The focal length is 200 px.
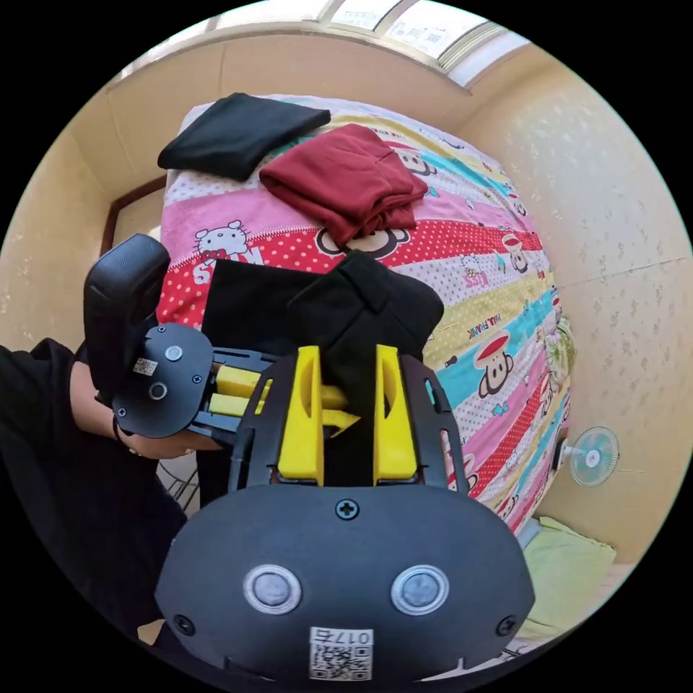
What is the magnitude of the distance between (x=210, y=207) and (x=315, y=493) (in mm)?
420

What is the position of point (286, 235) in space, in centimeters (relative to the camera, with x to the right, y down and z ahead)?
(-10.6, -20.1, 30.1)

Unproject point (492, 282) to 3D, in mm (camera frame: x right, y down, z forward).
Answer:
(449, -222, 512)

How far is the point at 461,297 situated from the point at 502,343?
0.229 meters

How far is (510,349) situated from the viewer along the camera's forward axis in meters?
0.533

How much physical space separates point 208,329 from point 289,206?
261 mm

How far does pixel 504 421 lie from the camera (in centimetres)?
51.2

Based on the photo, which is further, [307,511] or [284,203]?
[284,203]

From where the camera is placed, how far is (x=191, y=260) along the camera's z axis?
24.0cm

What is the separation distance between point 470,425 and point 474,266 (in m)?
0.441

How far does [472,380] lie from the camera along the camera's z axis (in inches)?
18.09

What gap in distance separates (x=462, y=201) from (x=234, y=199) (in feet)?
2.252

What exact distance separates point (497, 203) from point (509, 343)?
2.272ft

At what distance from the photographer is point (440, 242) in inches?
17.26

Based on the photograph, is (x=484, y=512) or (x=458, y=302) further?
(x=458, y=302)

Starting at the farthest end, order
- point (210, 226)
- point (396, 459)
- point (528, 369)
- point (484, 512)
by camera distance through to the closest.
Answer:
1. point (528, 369)
2. point (210, 226)
3. point (396, 459)
4. point (484, 512)

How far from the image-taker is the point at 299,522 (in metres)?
0.041

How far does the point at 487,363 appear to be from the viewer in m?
0.484

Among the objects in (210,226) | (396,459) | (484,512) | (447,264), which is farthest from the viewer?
(447,264)

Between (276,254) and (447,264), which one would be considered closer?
(276,254)

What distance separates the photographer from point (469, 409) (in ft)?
1.501

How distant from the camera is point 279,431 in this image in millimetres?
71

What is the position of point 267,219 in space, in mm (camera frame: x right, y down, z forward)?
(-140, -233, 288)
